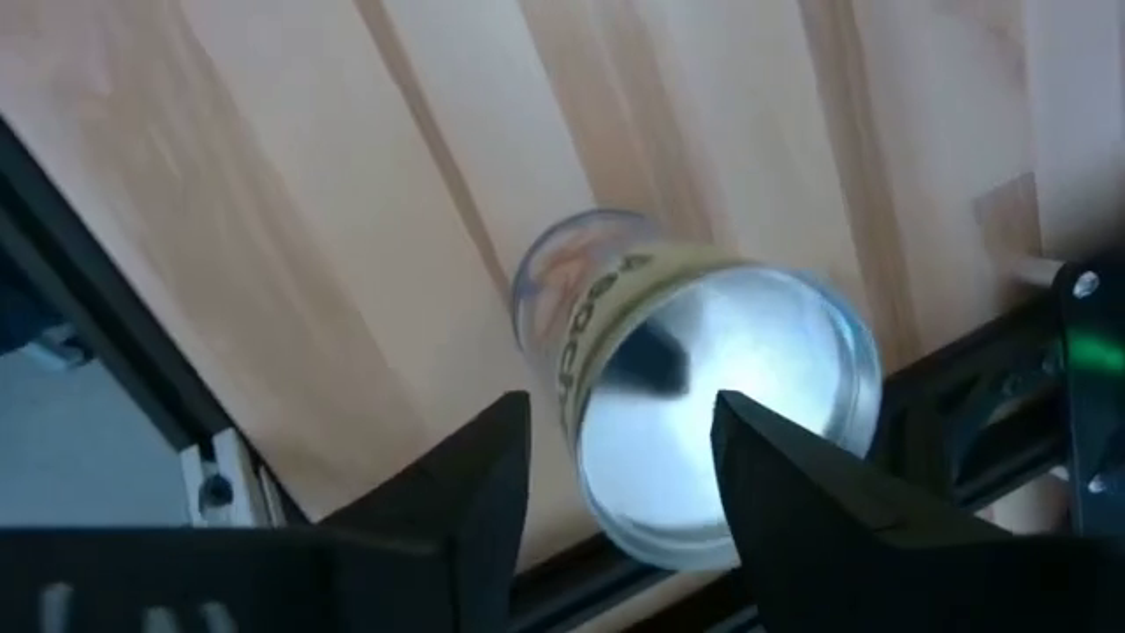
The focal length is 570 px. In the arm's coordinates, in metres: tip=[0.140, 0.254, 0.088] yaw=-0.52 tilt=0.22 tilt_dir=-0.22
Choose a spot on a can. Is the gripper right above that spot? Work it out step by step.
Can: at (693, 322)
Going straight down, the gripper lands at: (623, 418)
Error right in the image ≈ 0.011 m
Error up in the image ≈ 0.020 m
Image right, in the arm's axes = (cos(yaw), sin(yaw)) = (cos(-0.52), sin(-0.52)) = (0.868, -0.497)
Image up, in the arm's axes = (-sin(yaw), cos(yaw)) = (0.497, 0.868)
Move = error right * image right + error up * image up = 0.011 * (0.868, -0.497) + 0.020 * (0.497, 0.868) = (0.019, 0.012) m
Goal = tip + move = (0.140, 0.254) + (0.019, 0.012) = (0.159, 0.266) m
Length of the move = sqrt(0.019^2 + 0.012^2) = 0.022 m
Lined up (within 0.02 m)? 0.022 >= 0.02, so no
